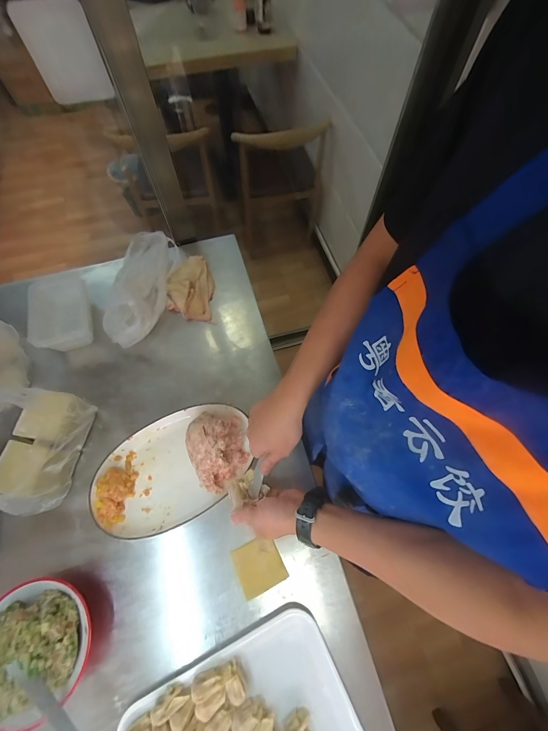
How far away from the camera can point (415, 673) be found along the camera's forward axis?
1.124m

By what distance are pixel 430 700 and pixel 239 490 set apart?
128.6 centimetres

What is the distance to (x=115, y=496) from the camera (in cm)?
53.9

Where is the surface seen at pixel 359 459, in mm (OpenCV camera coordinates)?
(94, 103, 334)

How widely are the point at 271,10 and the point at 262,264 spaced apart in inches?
49.75

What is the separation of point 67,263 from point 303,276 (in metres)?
1.831

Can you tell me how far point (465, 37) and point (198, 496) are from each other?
104.6 centimetres

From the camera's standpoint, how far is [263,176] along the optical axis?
1.420 metres

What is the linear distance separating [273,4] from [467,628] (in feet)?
7.999

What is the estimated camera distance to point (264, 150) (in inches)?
51.79

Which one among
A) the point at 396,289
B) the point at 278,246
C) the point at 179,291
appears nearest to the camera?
the point at 396,289

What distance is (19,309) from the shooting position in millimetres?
891

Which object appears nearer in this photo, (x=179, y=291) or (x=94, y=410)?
(x=94, y=410)

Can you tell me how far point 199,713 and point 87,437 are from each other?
49.2 centimetres

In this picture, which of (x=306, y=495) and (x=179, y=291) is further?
(x=179, y=291)

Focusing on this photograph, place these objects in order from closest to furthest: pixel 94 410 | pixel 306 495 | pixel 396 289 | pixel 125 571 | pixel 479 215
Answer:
1. pixel 479 215
2. pixel 396 289
3. pixel 306 495
4. pixel 125 571
5. pixel 94 410

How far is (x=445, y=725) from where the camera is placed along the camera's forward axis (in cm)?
102.4

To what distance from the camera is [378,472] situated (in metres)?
0.316

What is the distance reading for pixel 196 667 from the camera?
47.0 centimetres

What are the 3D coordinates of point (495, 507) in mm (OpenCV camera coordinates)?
(171, 109, 235)

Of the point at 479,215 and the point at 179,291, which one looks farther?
the point at 179,291

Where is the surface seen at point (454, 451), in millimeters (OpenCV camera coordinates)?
(156, 74, 263)

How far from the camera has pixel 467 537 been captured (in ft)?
0.850
